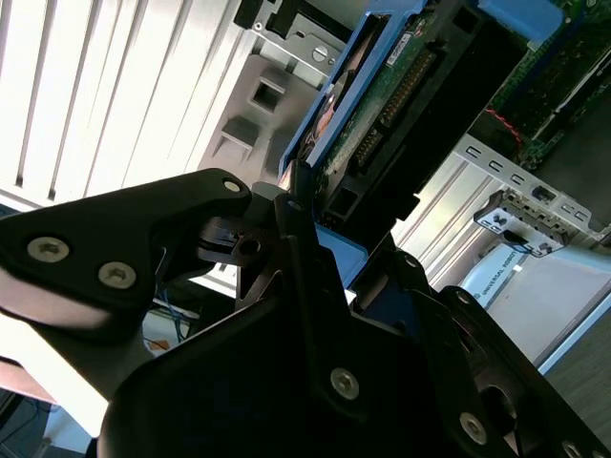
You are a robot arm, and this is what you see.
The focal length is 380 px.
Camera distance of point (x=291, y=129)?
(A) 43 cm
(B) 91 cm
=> A
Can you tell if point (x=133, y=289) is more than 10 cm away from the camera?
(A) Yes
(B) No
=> B
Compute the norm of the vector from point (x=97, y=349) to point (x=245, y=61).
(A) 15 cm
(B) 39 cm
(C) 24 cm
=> B
